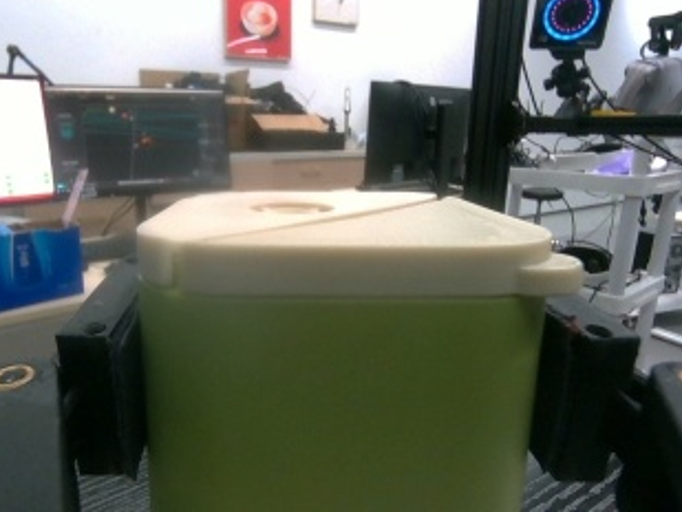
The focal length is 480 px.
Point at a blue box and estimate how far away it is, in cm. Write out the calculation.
Location: (16, 268)
Edges: (8, 227), (24, 305)
Apparent size = sqrt((24 - 8)^2 + (305 - 227)^2) = 80 px
True size ≈ 17.0 cm
Depth = focal length * true size / apparent size = 480 * 17.0 / 80 = 102.0 cm
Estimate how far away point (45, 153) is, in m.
1.37
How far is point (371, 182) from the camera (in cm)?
177.4
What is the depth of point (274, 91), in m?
2.96
